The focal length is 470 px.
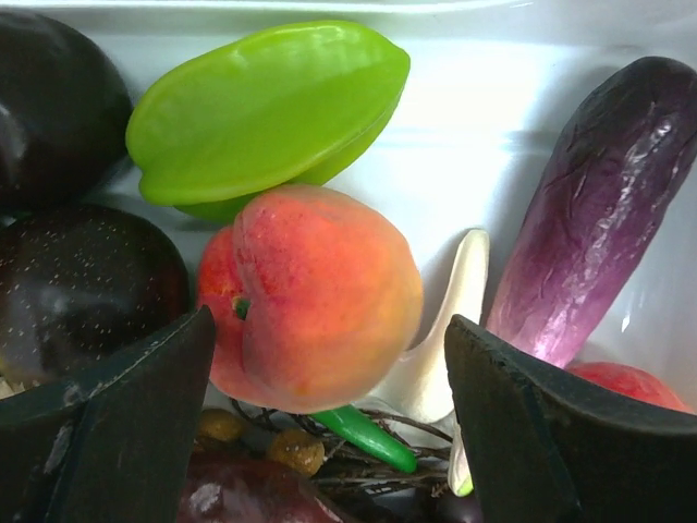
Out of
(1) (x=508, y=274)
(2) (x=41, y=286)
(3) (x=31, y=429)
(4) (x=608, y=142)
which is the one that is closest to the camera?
(3) (x=31, y=429)

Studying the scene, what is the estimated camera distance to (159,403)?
0.340ft

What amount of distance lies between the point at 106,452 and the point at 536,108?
18.2 centimetres

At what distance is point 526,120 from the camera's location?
0.612ft

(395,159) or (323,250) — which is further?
(395,159)

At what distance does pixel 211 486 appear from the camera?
0.15 meters

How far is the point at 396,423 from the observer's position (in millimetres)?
200

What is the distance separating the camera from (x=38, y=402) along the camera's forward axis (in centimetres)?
7.7

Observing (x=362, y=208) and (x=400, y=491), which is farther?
(x=400, y=491)

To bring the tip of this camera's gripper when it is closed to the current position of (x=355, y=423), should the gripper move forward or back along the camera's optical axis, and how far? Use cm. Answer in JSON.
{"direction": "forward", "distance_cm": 4.3}

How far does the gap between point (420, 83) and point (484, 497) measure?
0.467 feet

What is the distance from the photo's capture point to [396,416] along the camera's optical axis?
0.656ft

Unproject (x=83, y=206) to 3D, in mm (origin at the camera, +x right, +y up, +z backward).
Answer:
(-86, 18, -149)

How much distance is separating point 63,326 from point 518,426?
12.2 cm

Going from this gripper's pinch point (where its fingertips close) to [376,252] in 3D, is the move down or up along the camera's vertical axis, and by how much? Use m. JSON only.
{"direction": "up", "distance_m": 0.023}

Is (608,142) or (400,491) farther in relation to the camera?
(400,491)

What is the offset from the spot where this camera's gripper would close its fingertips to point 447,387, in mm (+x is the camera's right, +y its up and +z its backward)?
(45, -29, -36)

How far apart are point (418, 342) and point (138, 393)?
0.422ft

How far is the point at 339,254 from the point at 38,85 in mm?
100

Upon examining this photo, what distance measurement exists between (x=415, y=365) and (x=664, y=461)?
0.469 feet

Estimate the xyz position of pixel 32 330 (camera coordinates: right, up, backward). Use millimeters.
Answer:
(-90, -20, -130)

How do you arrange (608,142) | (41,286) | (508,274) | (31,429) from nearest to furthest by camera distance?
(31,429)
(41,286)
(608,142)
(508,274)

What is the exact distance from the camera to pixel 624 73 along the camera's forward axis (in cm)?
15.6

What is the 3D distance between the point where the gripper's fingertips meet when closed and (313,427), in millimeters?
72

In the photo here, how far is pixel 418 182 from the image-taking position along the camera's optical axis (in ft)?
0.64

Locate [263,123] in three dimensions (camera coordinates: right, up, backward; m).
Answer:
(-0.026, 0.042, -0.142)

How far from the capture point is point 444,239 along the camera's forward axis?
0.20m
